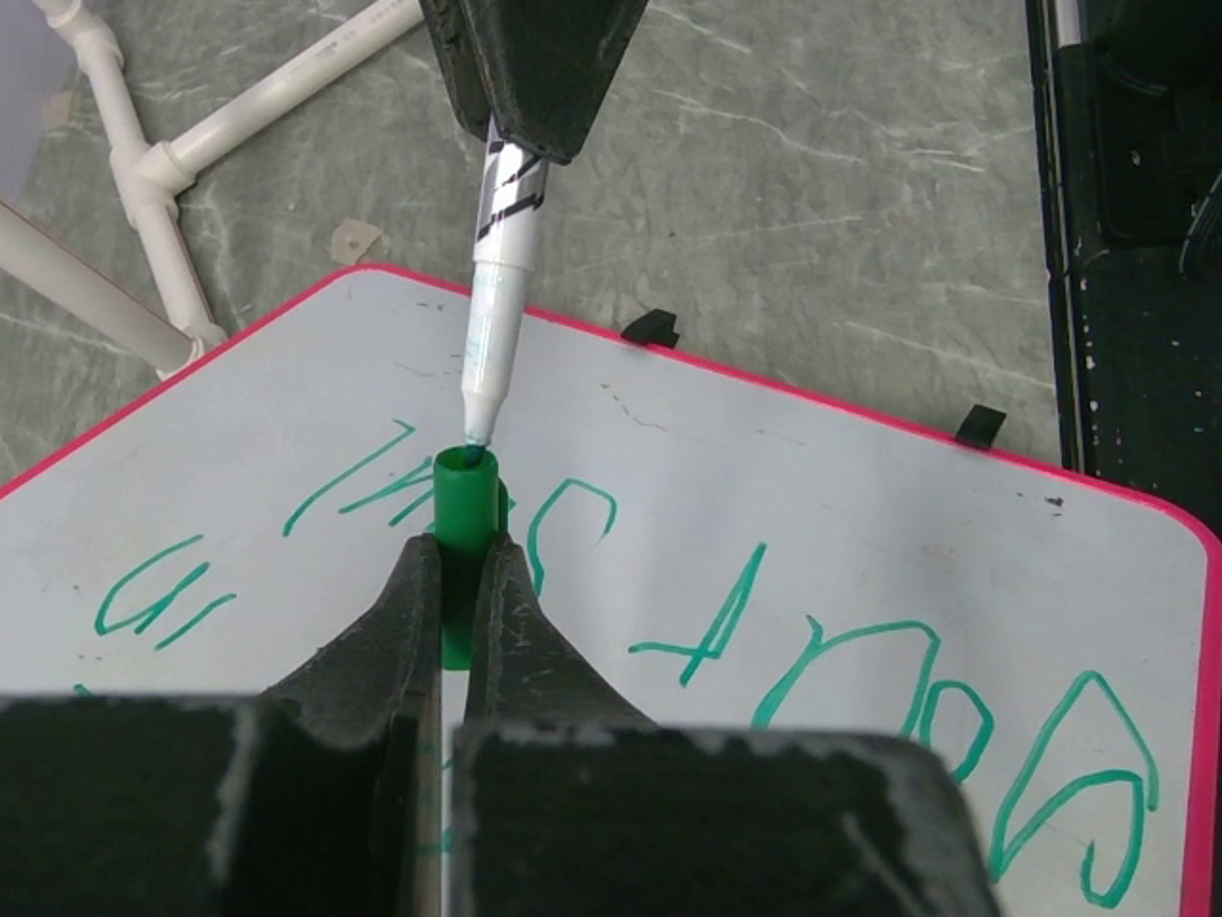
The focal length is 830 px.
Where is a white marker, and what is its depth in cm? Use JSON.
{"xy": [514, 170], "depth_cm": 12.3}
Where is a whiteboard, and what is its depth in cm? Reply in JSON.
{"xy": [812, 568], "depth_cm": 28.8}
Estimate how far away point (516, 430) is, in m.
0.354
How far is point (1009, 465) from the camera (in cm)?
32.0
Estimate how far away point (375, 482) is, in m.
0.335
